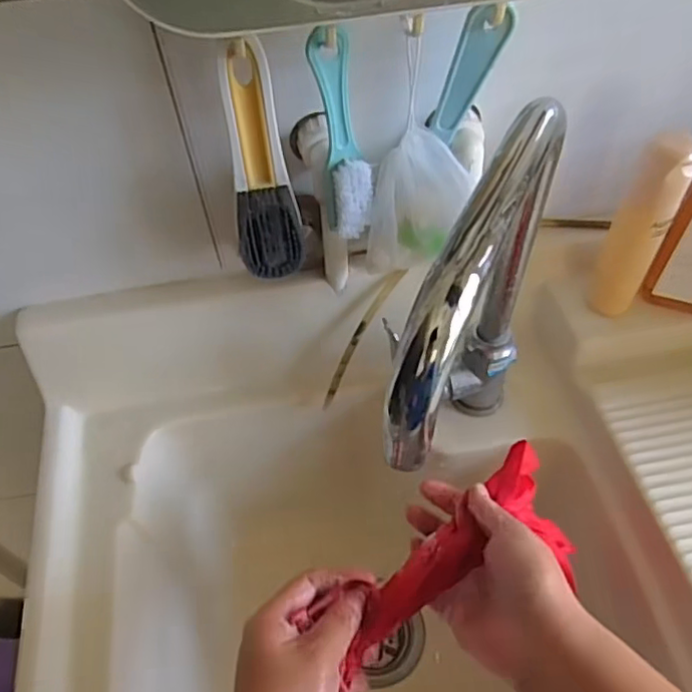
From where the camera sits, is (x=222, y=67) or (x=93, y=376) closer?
(x=222, y=67)

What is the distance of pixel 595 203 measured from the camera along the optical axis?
57.7cm

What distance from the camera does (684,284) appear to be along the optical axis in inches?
21.36

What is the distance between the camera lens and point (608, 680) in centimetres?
30.1

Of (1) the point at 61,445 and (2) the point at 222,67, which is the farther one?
(1) the point at 61,445

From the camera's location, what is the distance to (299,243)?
475 mm

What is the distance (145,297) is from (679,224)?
0.463m

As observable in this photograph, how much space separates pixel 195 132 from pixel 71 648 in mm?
392

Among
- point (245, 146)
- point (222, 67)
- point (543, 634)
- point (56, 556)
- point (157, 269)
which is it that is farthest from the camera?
point (157, 269)

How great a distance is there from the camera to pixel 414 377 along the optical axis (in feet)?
0.803

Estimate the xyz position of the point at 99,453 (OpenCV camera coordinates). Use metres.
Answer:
(-0.223, 0.098, 0.559)

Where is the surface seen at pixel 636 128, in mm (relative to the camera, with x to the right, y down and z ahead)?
(254, -190, 540)

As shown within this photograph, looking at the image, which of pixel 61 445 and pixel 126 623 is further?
pixel 61 445

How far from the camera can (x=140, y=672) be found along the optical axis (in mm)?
492

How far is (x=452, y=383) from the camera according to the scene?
53.1 centimetres

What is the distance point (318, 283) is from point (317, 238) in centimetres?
4.7

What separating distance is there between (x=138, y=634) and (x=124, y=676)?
1.79 inches

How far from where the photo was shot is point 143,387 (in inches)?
23.19

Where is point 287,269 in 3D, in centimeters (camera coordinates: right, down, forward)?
(-4.7, -6.2, 49.6)

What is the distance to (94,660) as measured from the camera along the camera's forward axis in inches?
18.09

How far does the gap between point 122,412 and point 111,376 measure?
37mm

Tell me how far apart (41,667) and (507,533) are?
13.62 inches

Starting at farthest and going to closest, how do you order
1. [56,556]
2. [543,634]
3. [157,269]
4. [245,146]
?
[157,269] > [56,556] > [245,146] > [543,634]
